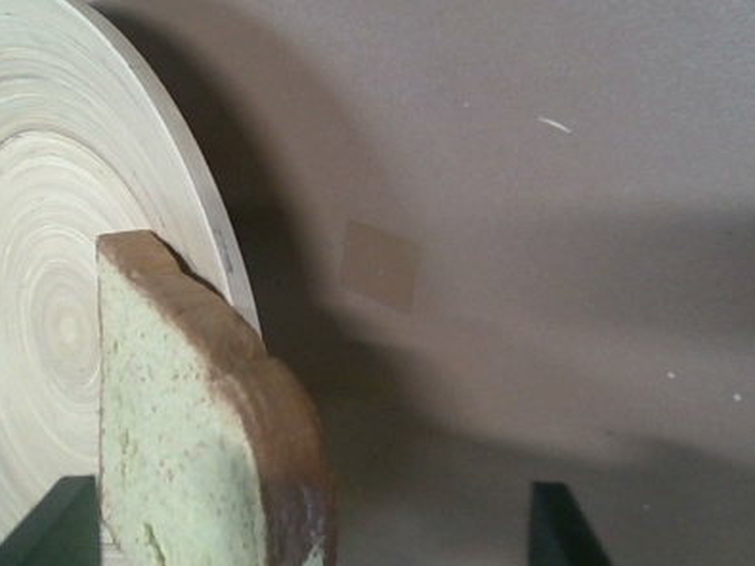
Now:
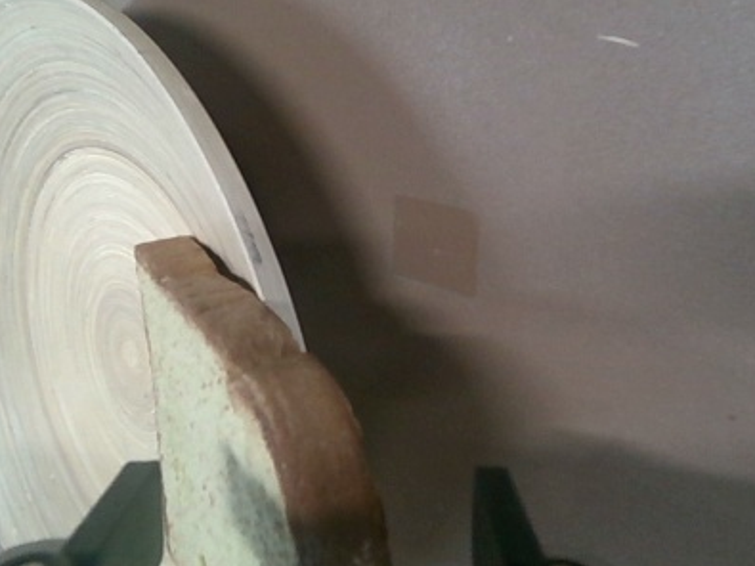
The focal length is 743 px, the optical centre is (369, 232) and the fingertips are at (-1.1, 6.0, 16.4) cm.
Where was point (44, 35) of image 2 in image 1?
[18, 23]
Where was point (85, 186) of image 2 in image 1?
[37, 166]
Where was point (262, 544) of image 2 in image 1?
[226, 516]
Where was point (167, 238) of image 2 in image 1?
[127, 230]
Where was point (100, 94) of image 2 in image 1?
[70, 87]
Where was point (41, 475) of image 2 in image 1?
out of view
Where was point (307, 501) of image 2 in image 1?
[278, 484]
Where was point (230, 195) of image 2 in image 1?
[208, 208]
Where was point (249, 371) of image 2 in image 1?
[230, 372]
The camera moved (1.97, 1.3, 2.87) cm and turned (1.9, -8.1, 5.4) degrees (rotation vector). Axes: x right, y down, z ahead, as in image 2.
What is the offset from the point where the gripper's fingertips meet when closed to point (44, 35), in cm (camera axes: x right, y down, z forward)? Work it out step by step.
In image 1: (18, 23)
Lens distortion: small
Corrected for the turn = (18, 23) rotated by (-1.9, 8.1, -5.4) degrees = (126, 87)
Shift in x = 126 - 44 = 82 px
Pixels from centre = 126 - 369 = -243 px
Depth = (focal length * move right - pixels from centre * move ahead) / shift = (743 * 1.97 - (-243) * 2.87) / 82 = (1463.71 - (-697.41)) / 82 = 2161.12 / 82 = 26.4 cm
Right of the camera = (x - centre x) * depth / focal length = (44 - 369) * 26.4 / 743 = -11.5 cm
Down from the camera = (y - centre y) * depth / focal length = (35 - 232) * 26.4 / 743 = -7.0 cm
From the fingertips = (right, down, depth) - fingertips = (-11.5, -7.0, 26.4) - (-1.1, 6.0, 16.4) = (-10.4, -13.0, 10.0) cm
If I closed now, would that point be between the fingertips? no
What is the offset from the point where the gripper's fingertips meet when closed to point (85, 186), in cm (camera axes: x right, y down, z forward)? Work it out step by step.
In image 1: (37, 166)
Lens distortion: small
Corrected for the turn = (37, 166) rotated by (-1.9, 8.1, -5.4) degrees = (153, 219)
Shift in x = 153 - 85 = 68 px
Pixels from centre = 153 - 369 = -216 px
Depth = (focal length * move right - pixels from centre * move ahead) / shift = (743 * 1.97 - (-216) * 2.87) / 68 = (1463.71 - (-619.92)) / 68 = 2083.63 / 68 = 30.6 cm
Right of the camera = (x - centre x) * depth / focal length = (85 - 369) * 30.6 / 743 = -11.7 cm
Down from the camera = (y - centre y) * depth / focal length = (186 - 232) * 30.6 / 743 = -1.9 cm
From the fingertips = (right, down, depth) - fingertips = (-11.7, -1.9, 30.6) - (-1.1, 6.0, 16.4) = (-10.6, -7.9, 14.2) cm
If I closed now, would that point be between the fingertips? no
